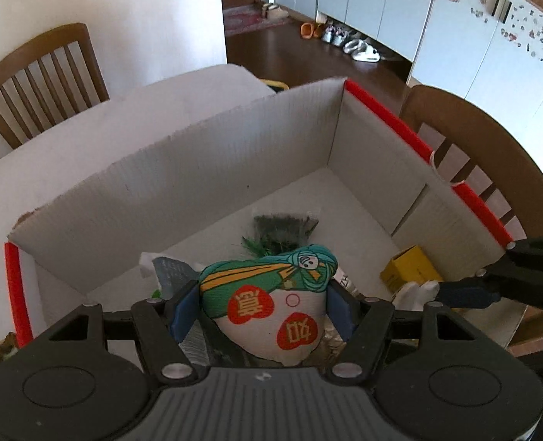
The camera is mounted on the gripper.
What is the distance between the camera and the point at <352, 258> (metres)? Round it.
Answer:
about 0.25m
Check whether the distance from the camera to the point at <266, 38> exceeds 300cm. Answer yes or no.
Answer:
no
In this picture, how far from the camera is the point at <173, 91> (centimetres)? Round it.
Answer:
about 37cm
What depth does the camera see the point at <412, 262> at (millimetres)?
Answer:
about 208mm
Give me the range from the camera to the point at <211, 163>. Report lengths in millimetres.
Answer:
about 209mm
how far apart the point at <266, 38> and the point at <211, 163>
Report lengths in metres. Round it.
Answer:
about 2.30m
